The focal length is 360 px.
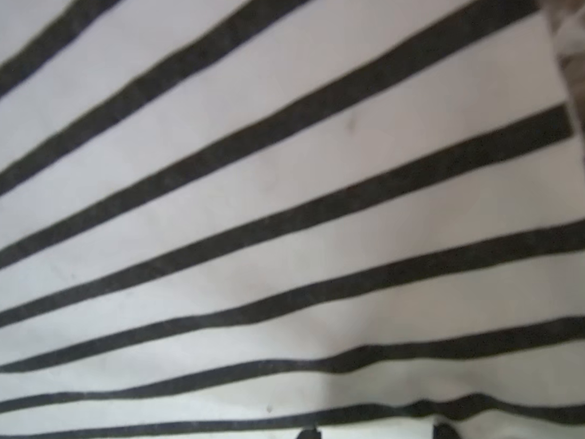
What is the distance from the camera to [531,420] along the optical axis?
73mm

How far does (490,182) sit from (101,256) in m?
0.103

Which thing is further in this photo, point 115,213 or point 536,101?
point 115,213

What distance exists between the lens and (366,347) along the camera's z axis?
0.290ft

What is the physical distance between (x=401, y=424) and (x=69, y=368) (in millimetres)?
116

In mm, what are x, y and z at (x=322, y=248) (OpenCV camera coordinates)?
(8, 6, 84)

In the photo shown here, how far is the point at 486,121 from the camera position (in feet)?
0.195

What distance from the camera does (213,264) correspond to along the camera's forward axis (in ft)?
0.324

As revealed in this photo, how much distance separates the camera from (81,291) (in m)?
0.123

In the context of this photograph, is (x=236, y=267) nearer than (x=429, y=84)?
No

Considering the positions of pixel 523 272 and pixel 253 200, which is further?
pixel 253 200

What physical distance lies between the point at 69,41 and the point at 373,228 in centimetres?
7.3

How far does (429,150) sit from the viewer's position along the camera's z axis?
2.58 inches

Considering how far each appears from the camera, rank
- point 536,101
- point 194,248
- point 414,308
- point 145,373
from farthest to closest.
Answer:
point 145,373, point 194,248, point 414,308, point 536,101

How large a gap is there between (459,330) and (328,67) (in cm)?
5.9

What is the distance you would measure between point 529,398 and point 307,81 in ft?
0.268

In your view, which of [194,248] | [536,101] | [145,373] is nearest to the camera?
[536,101]

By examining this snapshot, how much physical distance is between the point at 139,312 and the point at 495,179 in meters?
0.103

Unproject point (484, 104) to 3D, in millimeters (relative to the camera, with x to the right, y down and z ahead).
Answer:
(34, -19, 59)

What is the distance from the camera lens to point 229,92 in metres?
0.078

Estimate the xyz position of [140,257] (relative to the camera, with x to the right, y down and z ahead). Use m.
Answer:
(-0.038, 0.010, 0.107)

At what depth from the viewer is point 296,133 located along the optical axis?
7.5 cm

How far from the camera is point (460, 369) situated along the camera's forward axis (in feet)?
0.255
